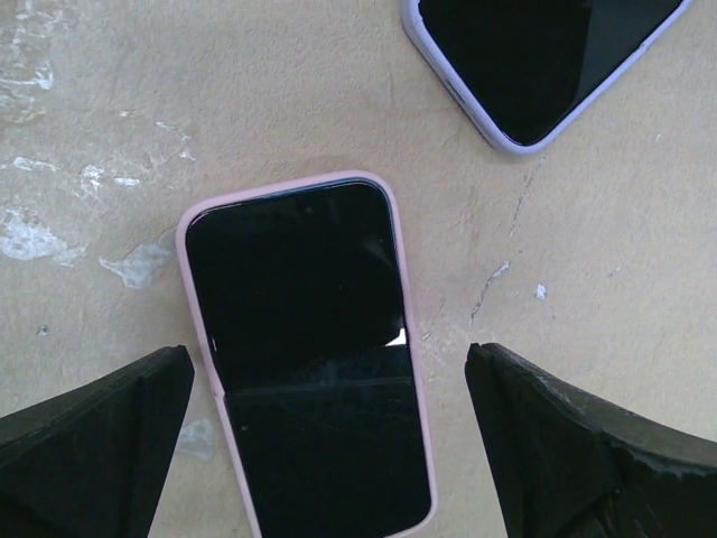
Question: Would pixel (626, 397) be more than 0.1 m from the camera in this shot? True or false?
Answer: true

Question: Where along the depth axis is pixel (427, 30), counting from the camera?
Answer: 0.160 m

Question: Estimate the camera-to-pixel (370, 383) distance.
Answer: 0.184 m

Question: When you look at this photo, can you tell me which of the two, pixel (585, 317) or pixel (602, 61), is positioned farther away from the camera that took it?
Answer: pixel (585, 317)

